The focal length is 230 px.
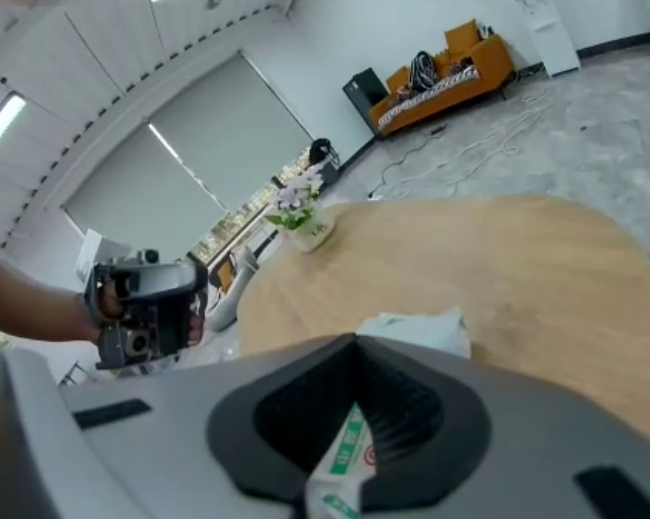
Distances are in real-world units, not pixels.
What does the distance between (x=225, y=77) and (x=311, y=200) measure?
11.902ft

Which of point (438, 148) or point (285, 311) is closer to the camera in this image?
point (285, 311)

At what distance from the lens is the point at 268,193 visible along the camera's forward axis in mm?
3462

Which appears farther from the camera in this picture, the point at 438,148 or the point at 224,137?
the point at 224,137

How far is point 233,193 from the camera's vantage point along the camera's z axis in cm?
323.7

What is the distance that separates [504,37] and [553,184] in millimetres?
2003

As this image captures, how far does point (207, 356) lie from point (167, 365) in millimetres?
1300

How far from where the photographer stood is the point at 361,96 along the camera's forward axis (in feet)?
9.271

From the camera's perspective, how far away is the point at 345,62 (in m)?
2.801

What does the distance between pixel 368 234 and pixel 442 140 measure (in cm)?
180.4

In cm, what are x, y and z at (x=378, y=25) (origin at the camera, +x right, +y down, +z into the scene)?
(56.6, -289.4, 196.2)

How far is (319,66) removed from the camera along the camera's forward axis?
3.037 meters

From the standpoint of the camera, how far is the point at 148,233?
292.4 centimetres

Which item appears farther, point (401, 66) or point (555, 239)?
point (401, 66)

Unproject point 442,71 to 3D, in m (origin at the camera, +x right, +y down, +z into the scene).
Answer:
(1.205, -1.975, 1.756)

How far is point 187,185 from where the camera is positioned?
2975 millimetres

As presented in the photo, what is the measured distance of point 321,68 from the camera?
3.053 metres

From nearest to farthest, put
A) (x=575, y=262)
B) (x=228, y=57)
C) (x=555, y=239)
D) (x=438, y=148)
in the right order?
(x=575, y=262), (x=555, y=239), (x=438, y=148), (x=228, y=57)

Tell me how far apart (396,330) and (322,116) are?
153.21 inches

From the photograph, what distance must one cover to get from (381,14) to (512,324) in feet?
11.207

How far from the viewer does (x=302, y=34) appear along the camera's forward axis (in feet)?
9.160

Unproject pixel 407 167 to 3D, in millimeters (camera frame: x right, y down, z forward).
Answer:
(718, -811, 1844)

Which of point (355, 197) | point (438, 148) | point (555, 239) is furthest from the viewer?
point (355, 197)
